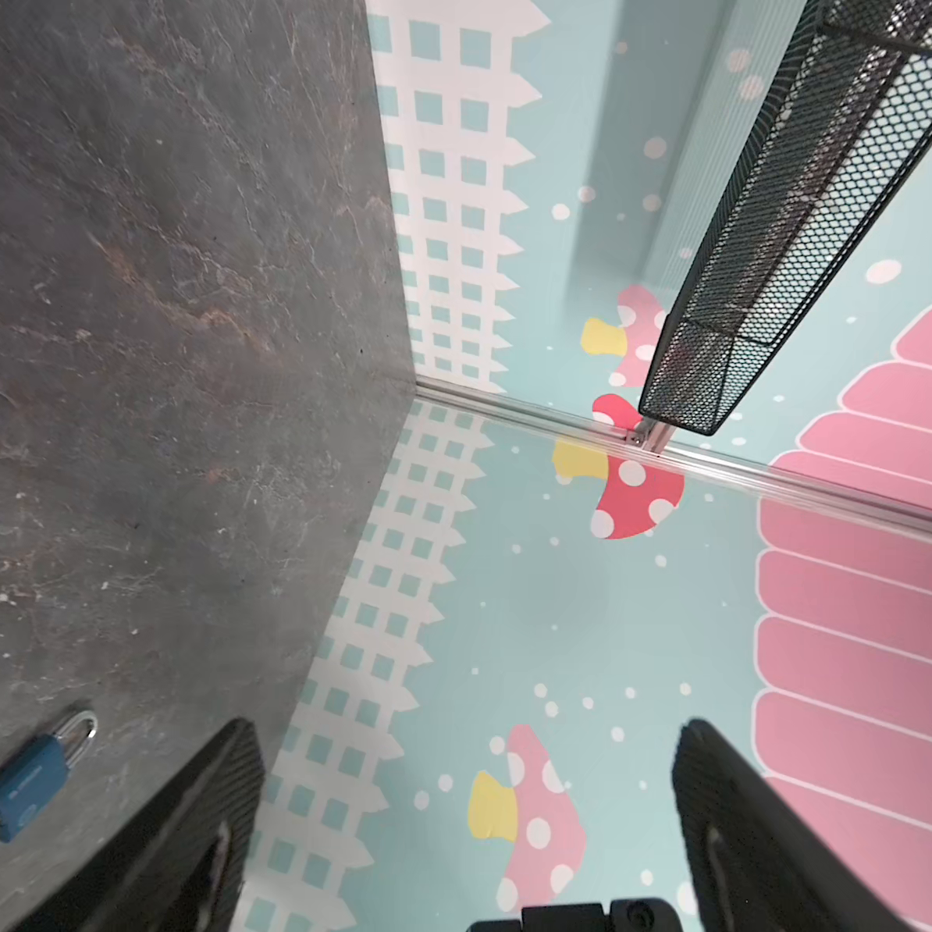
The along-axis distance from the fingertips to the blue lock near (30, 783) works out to 11.9 centimetres.
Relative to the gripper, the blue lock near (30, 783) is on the left.
